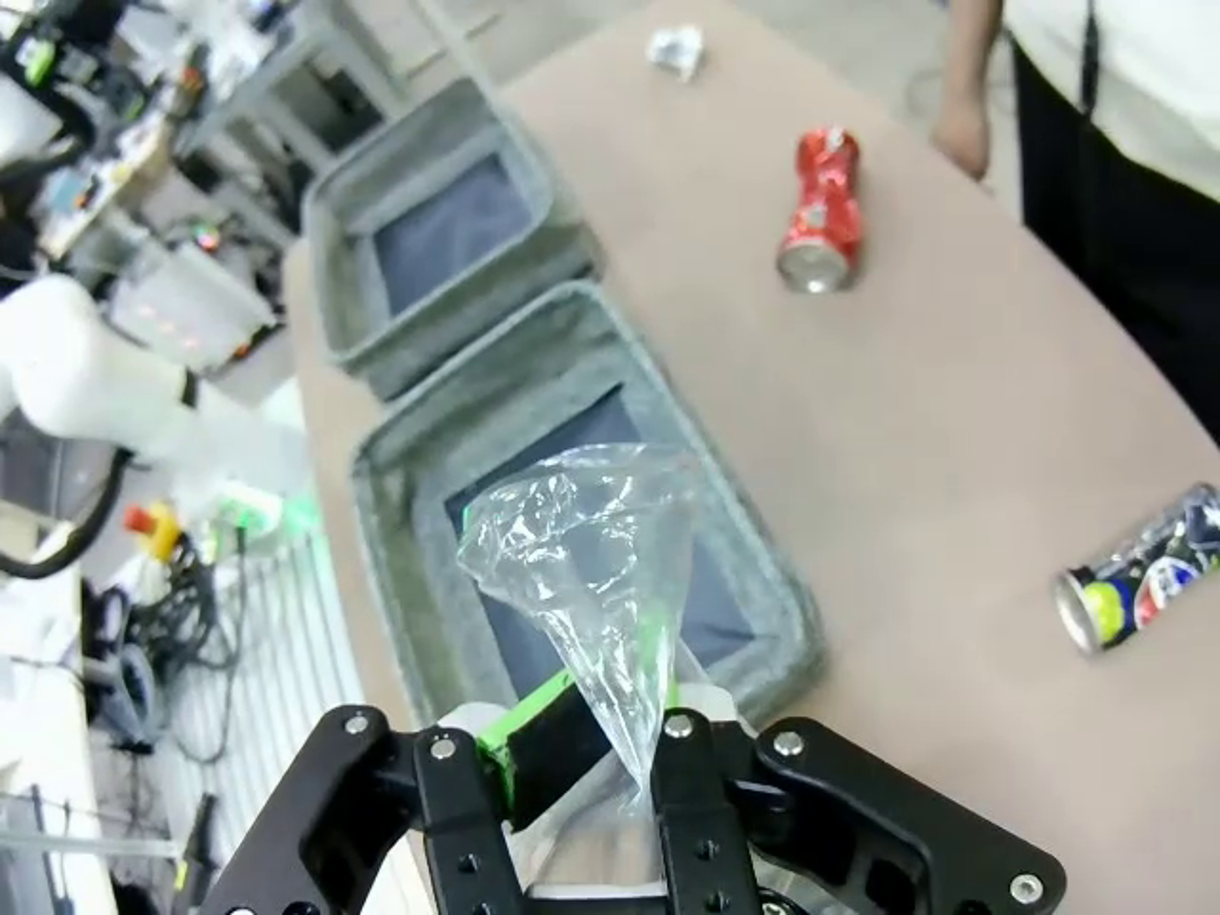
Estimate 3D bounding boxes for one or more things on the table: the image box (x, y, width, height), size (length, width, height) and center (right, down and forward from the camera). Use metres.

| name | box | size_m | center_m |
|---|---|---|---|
| crushed red can | [778, 126, 86, 168] | [0.125, 0.053, 0.048] | [0.158, -0.179, 0.468] |

